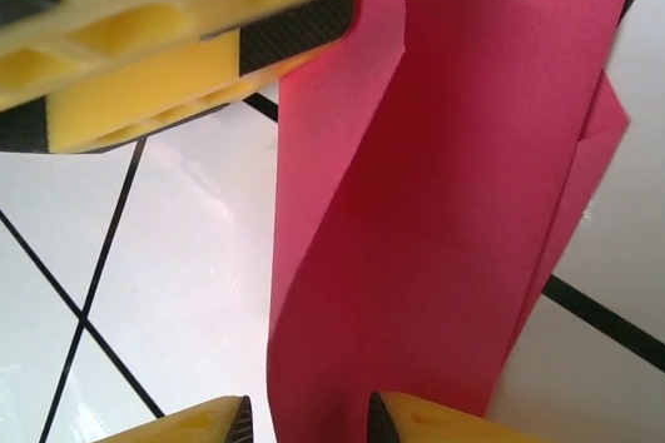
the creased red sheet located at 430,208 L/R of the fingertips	right
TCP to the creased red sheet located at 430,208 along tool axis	0.02 meters
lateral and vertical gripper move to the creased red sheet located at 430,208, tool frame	0.02 meters to the right, 0.03 meters up
